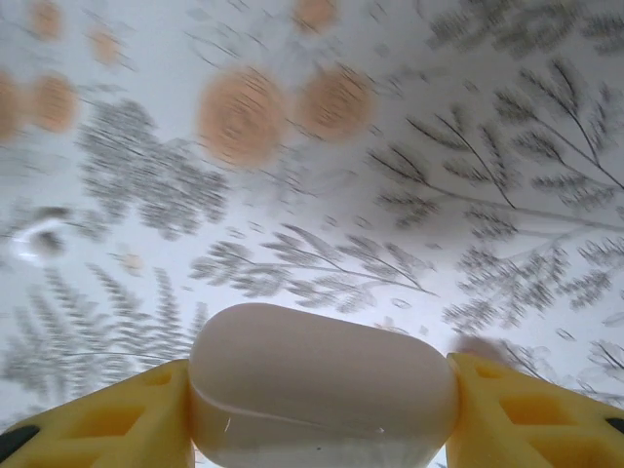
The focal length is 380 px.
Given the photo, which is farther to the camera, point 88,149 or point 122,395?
point 88,149

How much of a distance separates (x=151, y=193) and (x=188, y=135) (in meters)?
0.035

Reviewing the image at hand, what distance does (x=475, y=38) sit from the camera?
0.136 m

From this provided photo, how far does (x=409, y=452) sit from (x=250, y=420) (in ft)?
0.105

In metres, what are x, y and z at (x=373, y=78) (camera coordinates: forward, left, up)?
(0.147, -0.023, 0.060)

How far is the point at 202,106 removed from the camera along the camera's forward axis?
0.556 feet

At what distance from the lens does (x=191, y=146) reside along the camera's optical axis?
174 millimetres

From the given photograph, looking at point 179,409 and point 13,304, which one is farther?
point 13,304

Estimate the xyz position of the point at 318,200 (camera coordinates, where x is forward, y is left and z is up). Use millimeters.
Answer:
(161, -1, 14)

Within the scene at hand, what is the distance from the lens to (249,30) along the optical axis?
0.520 ft

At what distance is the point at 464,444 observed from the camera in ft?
0.187

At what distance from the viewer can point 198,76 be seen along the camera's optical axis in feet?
0.551

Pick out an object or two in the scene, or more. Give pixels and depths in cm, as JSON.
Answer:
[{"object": "fern-printed table cover", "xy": [419, 146], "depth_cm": 14.6}, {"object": "white charging case", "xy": [322, 375], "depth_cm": 7.1}]

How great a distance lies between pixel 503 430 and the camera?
0.060m

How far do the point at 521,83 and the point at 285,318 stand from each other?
12.0 cm

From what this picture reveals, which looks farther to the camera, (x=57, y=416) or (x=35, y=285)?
(x=35, y=285)

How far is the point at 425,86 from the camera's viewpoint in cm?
14.3

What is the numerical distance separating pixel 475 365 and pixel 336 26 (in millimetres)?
131
